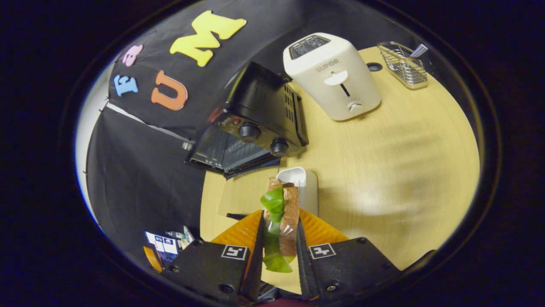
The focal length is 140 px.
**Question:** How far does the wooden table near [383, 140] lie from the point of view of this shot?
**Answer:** Maybe 18.2 centimeters.

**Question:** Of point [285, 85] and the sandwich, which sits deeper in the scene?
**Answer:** Point [285, 85], by depth.

